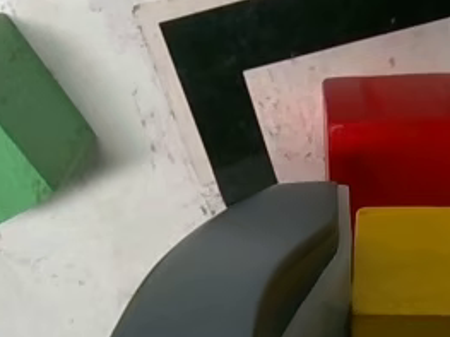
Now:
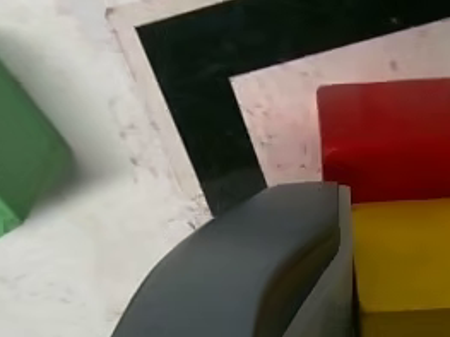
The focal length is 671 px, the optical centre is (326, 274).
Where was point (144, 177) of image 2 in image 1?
[162, 163]
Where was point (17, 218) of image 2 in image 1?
[49, 189]
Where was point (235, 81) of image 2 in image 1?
[248, 74]
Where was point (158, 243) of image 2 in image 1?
[172, 228]
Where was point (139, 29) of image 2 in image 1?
[162, 26]
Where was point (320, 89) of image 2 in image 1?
[326, 82]
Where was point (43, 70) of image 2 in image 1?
[73, 62]
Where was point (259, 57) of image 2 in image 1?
[270, 52]
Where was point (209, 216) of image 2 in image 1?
[220, 202]
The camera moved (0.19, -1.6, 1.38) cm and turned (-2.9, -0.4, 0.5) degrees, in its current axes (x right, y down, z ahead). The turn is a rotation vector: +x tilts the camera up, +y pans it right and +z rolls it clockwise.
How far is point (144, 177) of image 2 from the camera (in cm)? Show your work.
Same point in image 1: (162, 163)
Lens distortion: small
Corrected for the turn = (162, 163) rotated by (2.9, 0.4, -0.5) degrees = (164, 129)
Disparity in y = 129 - 177 = -48 px
Pixels from centre = 129 - 274 = -145 px
Depth = (focal length · move down - pixels from centre · move ahead) / disparity = (671 · (-1.6) - (-145) · 1.38) / (-48) = (-1073.6 - (-200.1)) / (-48) = -873.5 / (-48) = 18.2 cm
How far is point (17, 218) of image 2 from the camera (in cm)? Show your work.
Same point in image 1: (49, 189)
Lens distortion: small
Corrected for the turn = (49, 189) rotated by (2.9, 0.4, -0.5) degrees = (51, 157)
Disparity in y = 157 - 218 = -61 px
Pixels from centre = 157 - 274 = -117 px
Depth = (focal length · move down - pixels from centre · move ahead) / disparity = (671 · (-1.6) - (-117) · 1.38) / (-61) = (-1073.6 - (-161.46)) / (-61) = -912.14 / (-61) = 15.0 cm
